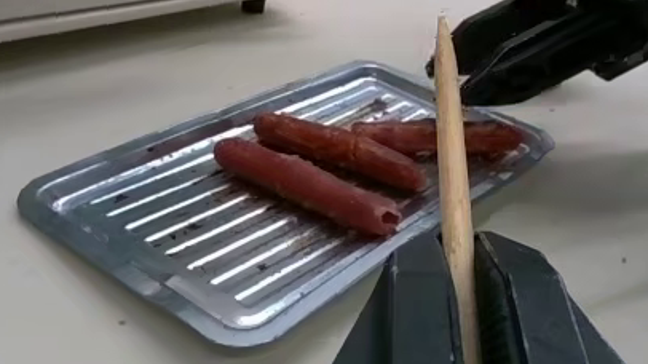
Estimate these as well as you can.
[request] What would you say the width of the sausage at (291, 178) is, in meters?
[reply] 0.017m.
[request] i need the depth for the sausage at (291, 178)
I need it in meters.
[reply] 0.257m.
